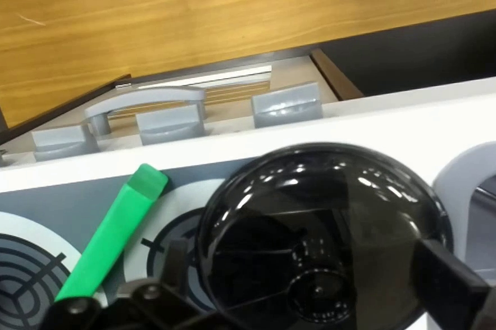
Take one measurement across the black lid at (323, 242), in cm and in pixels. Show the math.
Actual size ≈ 11.7 cm
Edges: (196, 241), (450, 243)
Apparent size = √((450 − 196)² + (243 − 241)²) = 254 px
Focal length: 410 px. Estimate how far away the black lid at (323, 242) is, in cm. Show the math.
Depth = focal length × actual size / apparent size = 410 × 11.7 / 254 = 18.9 cm
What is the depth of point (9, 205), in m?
0.218
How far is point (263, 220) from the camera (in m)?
0.194
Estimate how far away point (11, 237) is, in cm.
22.8
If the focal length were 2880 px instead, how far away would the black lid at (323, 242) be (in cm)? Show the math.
Depth = focal length × actual size / apparent size = 2880 × 11.7 / 254 = 132.7 cm
